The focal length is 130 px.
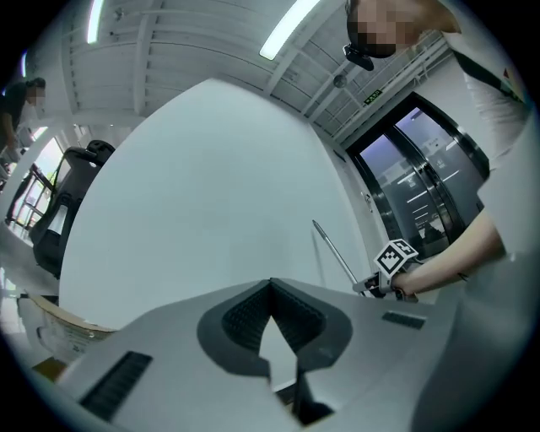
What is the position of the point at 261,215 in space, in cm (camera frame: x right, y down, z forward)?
(-4.0, 0.1, 47.6)

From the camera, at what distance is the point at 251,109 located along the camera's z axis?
35.79 inches

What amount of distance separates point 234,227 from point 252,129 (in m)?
0.70

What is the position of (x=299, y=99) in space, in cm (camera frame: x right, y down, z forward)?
(46.1, -188.7, 163.0)

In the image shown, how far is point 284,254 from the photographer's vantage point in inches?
17.78

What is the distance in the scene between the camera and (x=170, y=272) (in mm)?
252

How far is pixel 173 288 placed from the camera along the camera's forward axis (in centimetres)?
24.0

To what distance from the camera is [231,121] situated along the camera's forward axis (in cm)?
67.7

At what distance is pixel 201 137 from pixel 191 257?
0.52 metres

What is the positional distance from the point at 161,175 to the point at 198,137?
270 millimetres

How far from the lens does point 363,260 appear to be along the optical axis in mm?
737

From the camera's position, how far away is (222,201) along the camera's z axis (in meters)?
0.42

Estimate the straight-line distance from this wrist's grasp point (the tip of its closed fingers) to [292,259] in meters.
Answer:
0.37

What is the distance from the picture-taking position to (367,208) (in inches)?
56.97

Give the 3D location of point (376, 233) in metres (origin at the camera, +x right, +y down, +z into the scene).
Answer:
(1.288, 0.221, 1.295)

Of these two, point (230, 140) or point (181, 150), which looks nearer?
point (181, 150)

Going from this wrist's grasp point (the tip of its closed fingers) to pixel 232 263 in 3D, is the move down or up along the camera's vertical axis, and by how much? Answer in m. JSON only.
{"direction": "down", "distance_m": 0.087}

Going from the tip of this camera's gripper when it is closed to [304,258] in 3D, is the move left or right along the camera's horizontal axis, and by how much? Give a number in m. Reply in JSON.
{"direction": "right", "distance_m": 0.123}

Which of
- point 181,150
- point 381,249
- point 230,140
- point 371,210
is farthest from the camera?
point 371,210

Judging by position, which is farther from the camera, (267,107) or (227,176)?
(267,107)

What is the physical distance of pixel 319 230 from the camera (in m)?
0.60

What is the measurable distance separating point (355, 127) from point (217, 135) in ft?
8.65

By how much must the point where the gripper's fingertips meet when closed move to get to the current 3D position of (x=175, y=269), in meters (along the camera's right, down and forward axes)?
(-0.252, 0.084, 0.152)

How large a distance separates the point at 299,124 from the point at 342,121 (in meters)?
1.33

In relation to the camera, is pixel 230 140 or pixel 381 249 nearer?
pixel 230 140

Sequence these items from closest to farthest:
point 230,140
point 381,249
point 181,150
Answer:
point 181,150 → point 230,140 → point 381,249

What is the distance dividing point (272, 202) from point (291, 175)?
10.94 inches
